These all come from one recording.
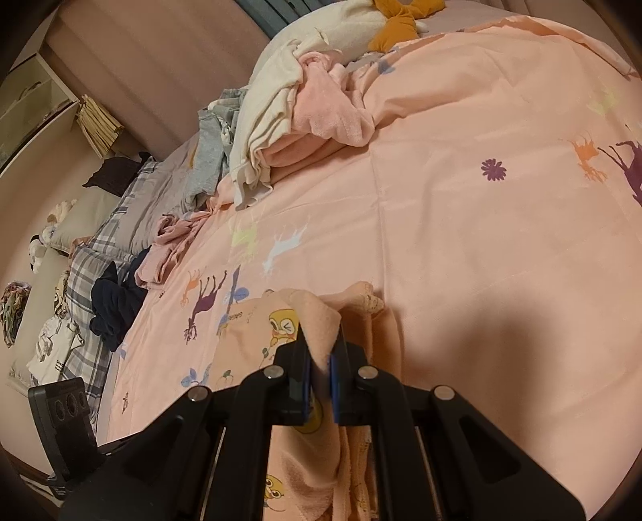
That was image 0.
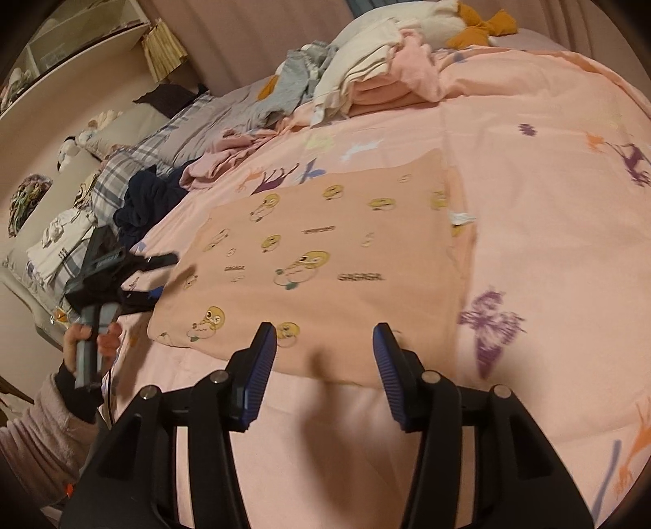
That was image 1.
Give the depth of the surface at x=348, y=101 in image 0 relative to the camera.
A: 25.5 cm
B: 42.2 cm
A
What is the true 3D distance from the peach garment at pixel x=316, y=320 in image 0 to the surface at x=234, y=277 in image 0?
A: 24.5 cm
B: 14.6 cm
A
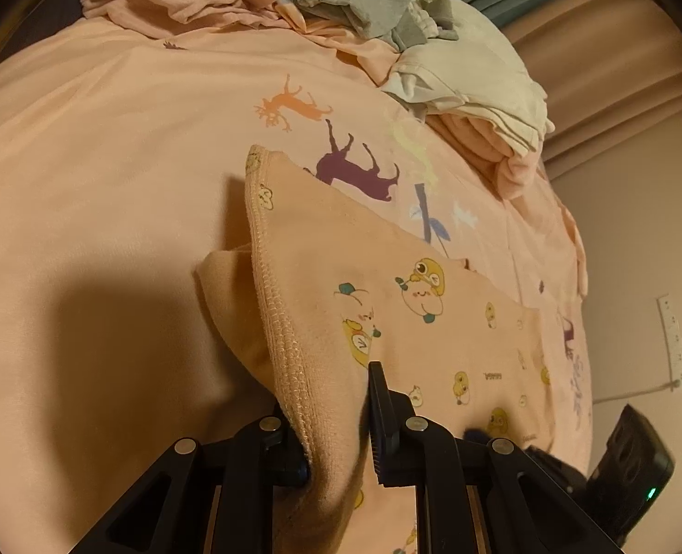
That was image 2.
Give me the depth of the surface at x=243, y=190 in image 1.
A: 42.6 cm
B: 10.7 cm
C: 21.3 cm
A
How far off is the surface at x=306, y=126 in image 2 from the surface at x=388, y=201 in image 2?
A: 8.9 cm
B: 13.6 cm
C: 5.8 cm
A
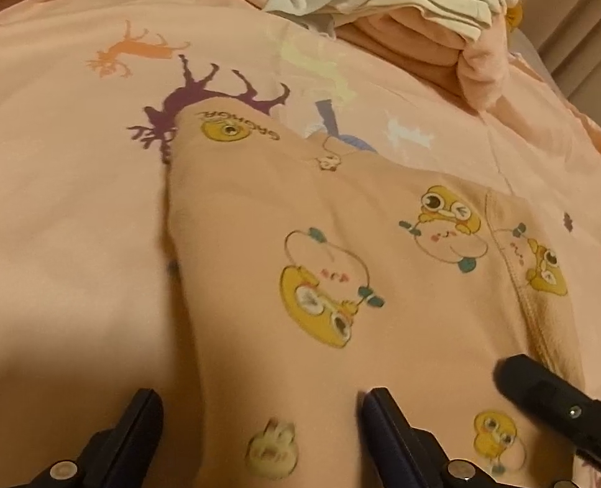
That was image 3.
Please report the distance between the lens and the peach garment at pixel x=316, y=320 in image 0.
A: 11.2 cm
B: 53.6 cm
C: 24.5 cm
A
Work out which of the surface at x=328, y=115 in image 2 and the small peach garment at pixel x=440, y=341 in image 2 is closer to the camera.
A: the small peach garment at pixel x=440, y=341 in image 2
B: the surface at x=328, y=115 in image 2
A
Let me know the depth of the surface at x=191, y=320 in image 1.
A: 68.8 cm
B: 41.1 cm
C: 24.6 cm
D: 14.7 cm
C
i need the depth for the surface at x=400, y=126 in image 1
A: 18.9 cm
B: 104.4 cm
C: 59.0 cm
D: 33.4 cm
D
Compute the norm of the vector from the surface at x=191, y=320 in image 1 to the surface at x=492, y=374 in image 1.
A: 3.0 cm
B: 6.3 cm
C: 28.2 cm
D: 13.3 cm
C
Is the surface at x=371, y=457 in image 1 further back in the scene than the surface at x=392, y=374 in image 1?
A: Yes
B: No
A
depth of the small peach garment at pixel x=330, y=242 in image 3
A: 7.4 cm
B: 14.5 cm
B
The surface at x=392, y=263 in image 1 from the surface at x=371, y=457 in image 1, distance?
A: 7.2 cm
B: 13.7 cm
B
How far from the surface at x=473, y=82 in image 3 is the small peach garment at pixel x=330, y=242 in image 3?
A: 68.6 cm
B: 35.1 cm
B
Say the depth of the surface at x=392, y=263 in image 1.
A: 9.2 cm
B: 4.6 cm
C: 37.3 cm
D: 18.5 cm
D
